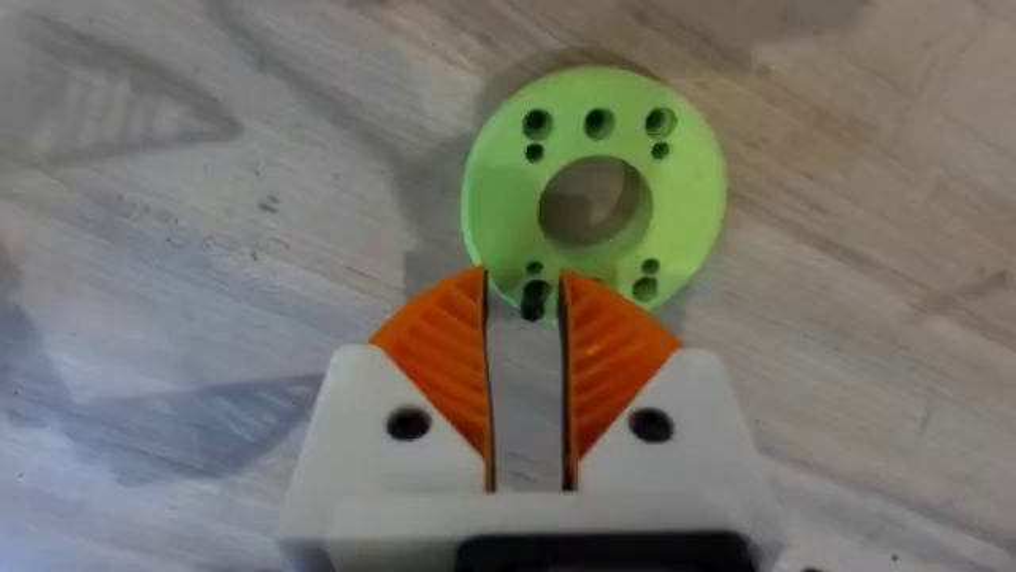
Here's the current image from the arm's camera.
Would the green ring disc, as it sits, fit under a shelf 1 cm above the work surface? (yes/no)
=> No.
